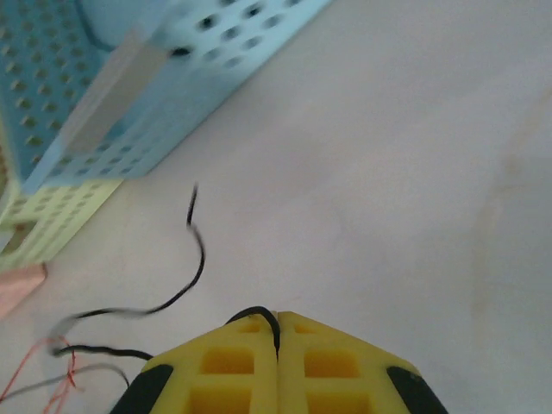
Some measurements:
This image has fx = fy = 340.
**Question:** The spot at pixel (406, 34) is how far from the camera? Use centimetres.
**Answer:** 14.8 cm

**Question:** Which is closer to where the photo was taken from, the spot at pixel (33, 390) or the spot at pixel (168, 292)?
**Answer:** The spot at pixel (168, 292)

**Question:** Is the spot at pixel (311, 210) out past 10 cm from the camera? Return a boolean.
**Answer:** True

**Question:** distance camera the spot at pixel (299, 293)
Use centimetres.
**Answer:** 18.9 cm

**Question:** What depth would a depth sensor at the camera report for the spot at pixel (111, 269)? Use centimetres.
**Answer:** 30.7 cm

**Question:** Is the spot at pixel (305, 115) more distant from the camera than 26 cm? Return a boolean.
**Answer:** False

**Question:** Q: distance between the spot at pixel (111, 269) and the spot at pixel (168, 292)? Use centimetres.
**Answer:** 8.3 cm

